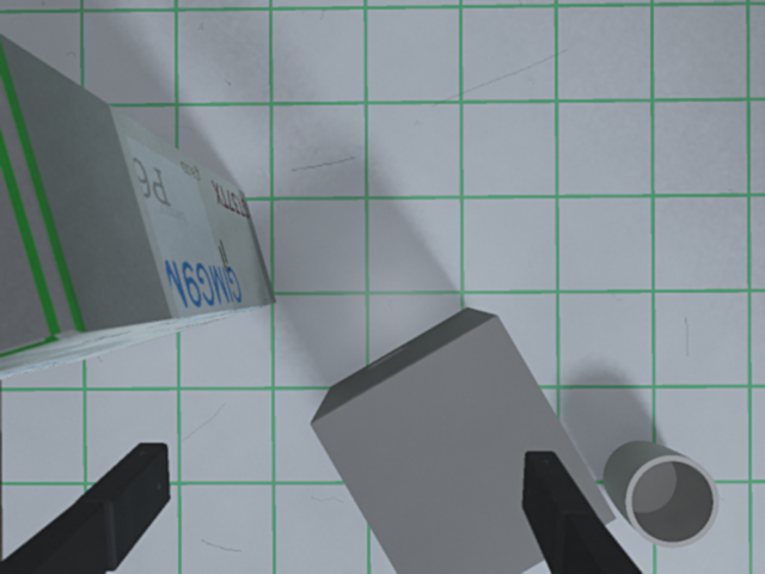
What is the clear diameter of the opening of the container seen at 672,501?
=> 2.8 centimetres
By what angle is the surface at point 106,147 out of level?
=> 90°
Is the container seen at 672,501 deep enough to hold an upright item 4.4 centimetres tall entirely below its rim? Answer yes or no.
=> no
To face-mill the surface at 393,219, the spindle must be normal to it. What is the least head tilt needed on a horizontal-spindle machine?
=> 90°
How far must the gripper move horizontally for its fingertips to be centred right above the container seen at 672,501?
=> 11.2 centimetres
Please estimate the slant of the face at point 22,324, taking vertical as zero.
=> 90°
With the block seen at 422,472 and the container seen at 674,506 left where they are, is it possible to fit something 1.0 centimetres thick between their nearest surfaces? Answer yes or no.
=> yes
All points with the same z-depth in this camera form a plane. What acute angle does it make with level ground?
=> 1°
